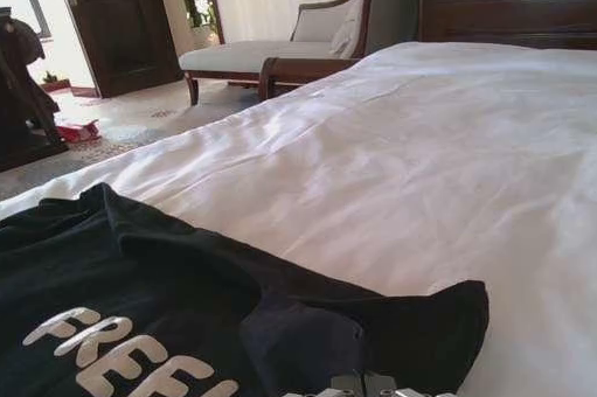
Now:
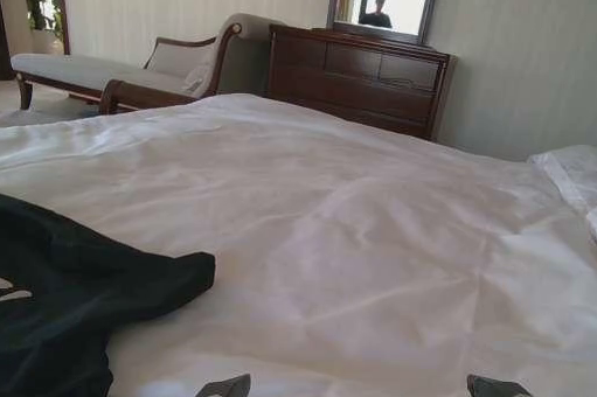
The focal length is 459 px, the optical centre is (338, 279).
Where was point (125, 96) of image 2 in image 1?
[281, 73]
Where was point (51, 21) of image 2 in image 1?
[206, 16]
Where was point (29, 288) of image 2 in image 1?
[234, 377]
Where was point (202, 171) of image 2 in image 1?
[397, 151]
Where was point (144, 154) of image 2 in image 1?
[323, 140]
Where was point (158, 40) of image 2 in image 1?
[301, 7]
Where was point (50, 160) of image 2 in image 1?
[228, 168]
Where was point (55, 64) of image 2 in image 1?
[214, 56]
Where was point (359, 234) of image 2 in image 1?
out of view
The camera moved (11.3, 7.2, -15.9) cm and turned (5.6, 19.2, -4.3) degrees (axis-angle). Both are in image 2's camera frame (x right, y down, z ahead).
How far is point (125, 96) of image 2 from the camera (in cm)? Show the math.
In image 1: (281, 73)
Lens distortion: small
Without the rotation = (281, 73) rotated by (-5.6, -19.2, 4.3) degrees = (133, 98)
Shift in x = 133 − 125 = 8 px, too small to triangulate
Depth ≈ 171.5 cm
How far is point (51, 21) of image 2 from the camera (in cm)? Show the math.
In image 1: (206, 16)
Lens distortion: small
Without the rotation = (206, 16) rotated by (-5.6, -19.2, 4.3) degrees = (50, 21)
Shift in x = 50 − 51 = -1 px, too small to triangulate
Depth ≈ 455.7 cm
